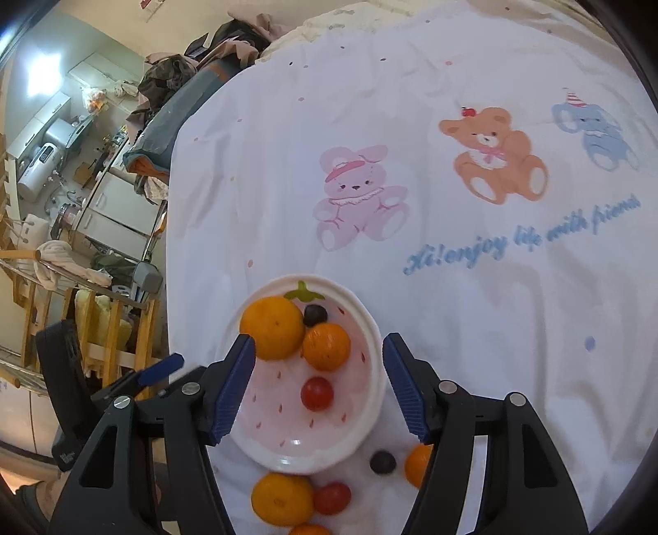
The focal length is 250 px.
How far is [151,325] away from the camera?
122.0cm

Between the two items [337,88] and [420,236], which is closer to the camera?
[420,236]

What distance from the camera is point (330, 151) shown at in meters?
0.318

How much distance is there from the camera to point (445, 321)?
180 millimetres

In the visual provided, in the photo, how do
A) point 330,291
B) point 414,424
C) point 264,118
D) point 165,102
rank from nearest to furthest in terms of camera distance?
point 414,424 → point 330,291 → point 264,118 → point 165,102

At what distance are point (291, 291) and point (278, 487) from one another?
0.199 m

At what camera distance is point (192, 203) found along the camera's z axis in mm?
402

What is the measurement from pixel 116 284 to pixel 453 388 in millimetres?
2465

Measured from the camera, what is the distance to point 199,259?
36.1cm

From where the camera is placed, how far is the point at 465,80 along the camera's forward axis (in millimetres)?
227

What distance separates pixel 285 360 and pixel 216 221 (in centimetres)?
25.6

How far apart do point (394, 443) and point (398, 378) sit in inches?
4.98

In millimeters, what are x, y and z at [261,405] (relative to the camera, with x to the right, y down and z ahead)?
(-64, 144, 247)

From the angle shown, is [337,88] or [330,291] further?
[337,88]

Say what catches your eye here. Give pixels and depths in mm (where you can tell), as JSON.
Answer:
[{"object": "plate", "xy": [371, 329], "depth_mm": 198}, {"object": "grape", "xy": [382, 461], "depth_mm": 159}, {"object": "bed sheet", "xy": [452, 288], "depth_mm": 184}, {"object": "cherry tomato", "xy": [332, 499]}]

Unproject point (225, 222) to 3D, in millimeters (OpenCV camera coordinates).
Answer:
(-149, -81, 377)

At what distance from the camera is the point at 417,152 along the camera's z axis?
242 millimetres

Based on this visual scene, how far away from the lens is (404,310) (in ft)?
0.667
